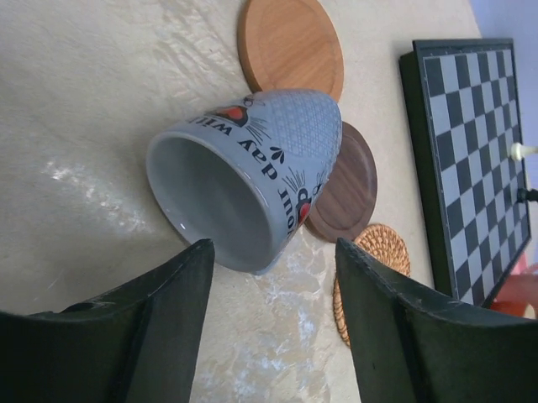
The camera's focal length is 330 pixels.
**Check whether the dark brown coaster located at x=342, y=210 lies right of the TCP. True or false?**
true

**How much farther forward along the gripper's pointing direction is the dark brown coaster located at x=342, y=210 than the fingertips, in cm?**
~7.1 centimetres

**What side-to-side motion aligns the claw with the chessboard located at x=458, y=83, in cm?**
right by 19.4 centimetres

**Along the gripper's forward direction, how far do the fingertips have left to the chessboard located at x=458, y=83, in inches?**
~9.4 inches

